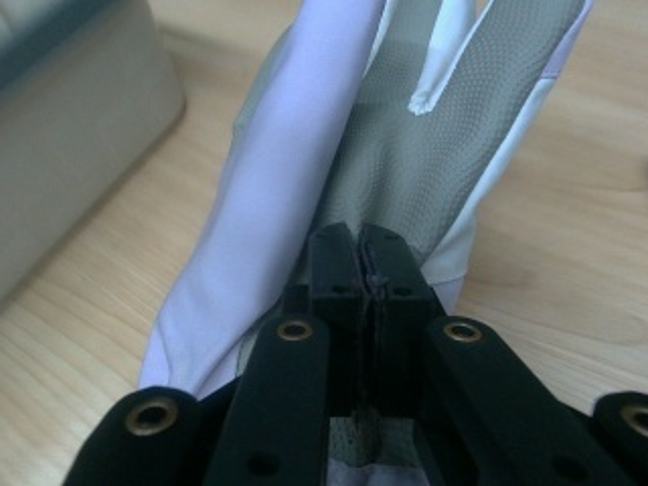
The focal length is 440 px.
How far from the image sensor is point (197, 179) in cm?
22.1

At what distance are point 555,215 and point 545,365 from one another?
0.07 metres

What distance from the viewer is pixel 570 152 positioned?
0.664 ft

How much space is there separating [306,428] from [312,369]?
0.035ft

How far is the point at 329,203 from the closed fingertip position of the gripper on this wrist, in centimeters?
2.1

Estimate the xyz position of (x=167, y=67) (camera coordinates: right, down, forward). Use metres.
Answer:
(-0.079, -0.089, 0.219)

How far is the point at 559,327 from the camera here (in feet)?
0.54

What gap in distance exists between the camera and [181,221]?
0.21 metres

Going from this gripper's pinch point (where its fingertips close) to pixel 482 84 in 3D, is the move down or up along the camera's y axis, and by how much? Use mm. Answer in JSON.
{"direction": "up", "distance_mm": 42}

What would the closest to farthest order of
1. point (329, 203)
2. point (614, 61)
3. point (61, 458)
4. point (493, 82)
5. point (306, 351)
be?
point (306, 351) < point (493, 82) < point (329, 203) < point (61, 458) < point (614, 61)

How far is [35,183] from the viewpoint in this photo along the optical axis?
17.9 centimetres

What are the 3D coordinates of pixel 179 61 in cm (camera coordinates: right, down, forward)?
(-9.1, -11.3, 27.1)

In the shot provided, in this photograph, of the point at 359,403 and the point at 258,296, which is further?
the point at 258,296

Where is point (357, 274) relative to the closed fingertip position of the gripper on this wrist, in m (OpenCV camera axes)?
(0.001, 0.000, -0.029)

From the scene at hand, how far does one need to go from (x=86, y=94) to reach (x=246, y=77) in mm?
98

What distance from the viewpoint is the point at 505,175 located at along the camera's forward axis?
200mm

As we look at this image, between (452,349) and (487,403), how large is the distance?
0.040 ft

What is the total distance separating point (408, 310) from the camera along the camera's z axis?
0.07 metres

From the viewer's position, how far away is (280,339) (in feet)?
0.22

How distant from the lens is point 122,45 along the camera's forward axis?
7.38 inches

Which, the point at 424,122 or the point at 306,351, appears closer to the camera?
the point at 306,351

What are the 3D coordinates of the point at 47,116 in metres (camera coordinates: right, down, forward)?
(-0.110, -0.051, 0.171)

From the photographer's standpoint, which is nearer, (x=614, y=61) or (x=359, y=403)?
(x=359, y=403)

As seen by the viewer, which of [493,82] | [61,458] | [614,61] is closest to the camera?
[493,82]

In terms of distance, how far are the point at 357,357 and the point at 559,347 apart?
0.11 meters

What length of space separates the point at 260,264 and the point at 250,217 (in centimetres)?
1.2

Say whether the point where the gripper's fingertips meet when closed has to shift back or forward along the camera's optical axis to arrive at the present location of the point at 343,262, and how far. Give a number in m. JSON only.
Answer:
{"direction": "back", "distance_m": 0.026}
